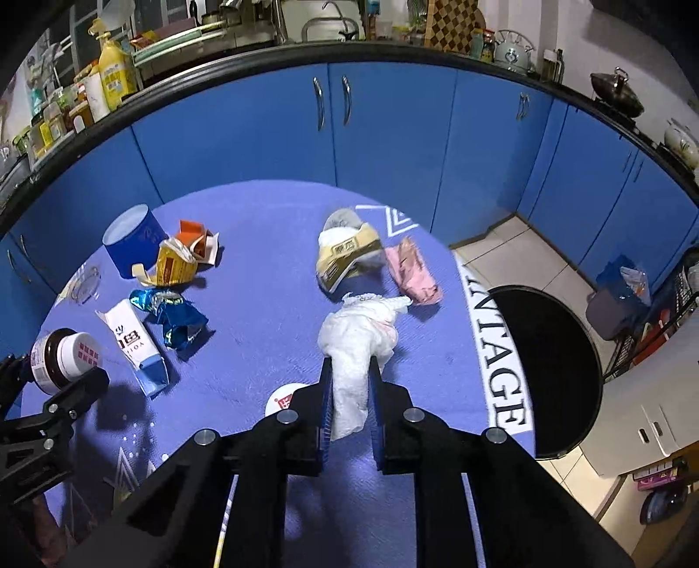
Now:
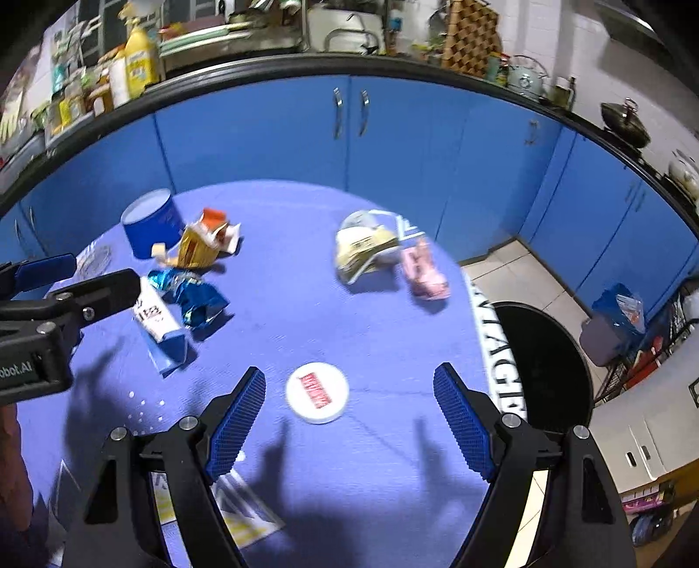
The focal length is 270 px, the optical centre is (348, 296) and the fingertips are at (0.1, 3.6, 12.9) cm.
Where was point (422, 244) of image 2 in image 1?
[406, 245]
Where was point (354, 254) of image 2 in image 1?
[333, 260]
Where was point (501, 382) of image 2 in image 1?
[499, 395]
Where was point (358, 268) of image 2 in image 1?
[338, 276]
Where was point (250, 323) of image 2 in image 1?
[231, 339]
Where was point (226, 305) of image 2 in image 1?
[206, 322]
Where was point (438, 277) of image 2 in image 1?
[426, 280]
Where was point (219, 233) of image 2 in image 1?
[198, 246]
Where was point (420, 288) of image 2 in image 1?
[408, 293]
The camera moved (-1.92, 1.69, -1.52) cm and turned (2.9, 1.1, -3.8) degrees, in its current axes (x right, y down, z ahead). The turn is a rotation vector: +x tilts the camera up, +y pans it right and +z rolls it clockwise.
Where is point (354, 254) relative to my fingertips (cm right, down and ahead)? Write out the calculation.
In image 1: (333, 260)
Lens distortion: small
Without the rotation = (333, 260) rotated by (-2.9, -1.1, 3.8) degrees = (330, 273)
Parallax in x = 330 - 354 = -24 px
Pixels from centre = 330 - 348 = -18 px
Depth = (focal length · move right - pixels from centre · move ahead) / parallax = (270 · (-1.92) - (-18) · (-1.52)) / (-24) = (-518.4 - 27.36) / (-24) = -545.76 / (-24) = 22.7 cm
Right of the camera = (x - centre x) · depth / focal length = (354 - 348) · 22.7 / 270 = 0.5 cm
Down from the camera = (y - centre y) · depth / focal length = (254 - 296) · 22.7 / 270 = -3.5 cm
From the fingertips = (right, down, depth) - fingertips = (0.5, -3.5, 22.7) - (0.1, 3.6, 12.9) = (0.4, -7.1, 9.8) cm
Between the fingers? no
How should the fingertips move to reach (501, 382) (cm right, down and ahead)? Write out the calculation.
In image 1: (499, 395)
Lens distortion: too large to triangulate
Depth ≈ 17.8 cm
Right of the camera ≈ 12.0 cm
Down from the camera ≈ 6.7 cm
From the fingertips = (right, down, depth) - fingertips = (12.0, 6.7, 17.8) - (0.1, 3.6, 12.9) = (11.9, 3.1, 4.9) cm
Between the fingers? no
